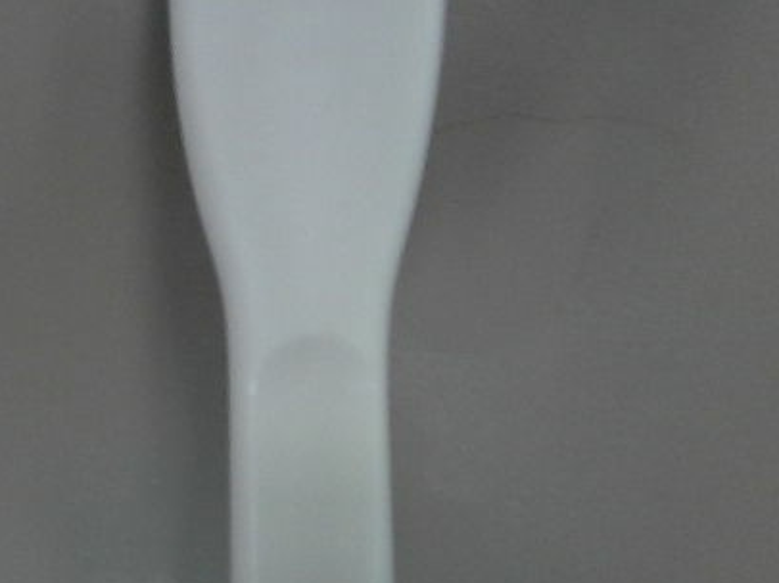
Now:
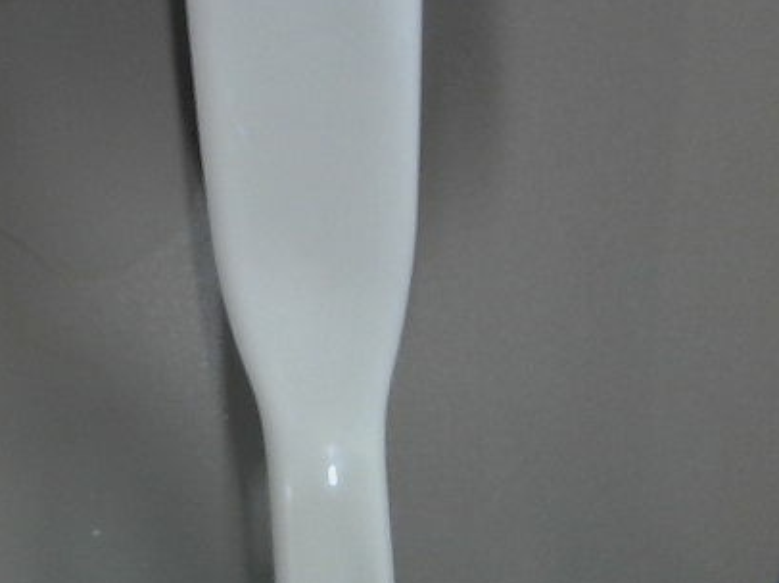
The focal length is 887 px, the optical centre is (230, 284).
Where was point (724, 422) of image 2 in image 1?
out of view
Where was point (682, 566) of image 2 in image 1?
out of view
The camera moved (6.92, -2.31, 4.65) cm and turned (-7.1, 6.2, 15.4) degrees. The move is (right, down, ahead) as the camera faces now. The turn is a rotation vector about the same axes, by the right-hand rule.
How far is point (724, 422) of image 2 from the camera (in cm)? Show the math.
Match in image 1: out of view, so can't triangulate
Estimated depth ≈ 24.6 cm
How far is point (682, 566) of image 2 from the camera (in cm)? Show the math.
Match in image 1: out of view, so can't triangulate
Estimated depth ≈ 26.3 cm
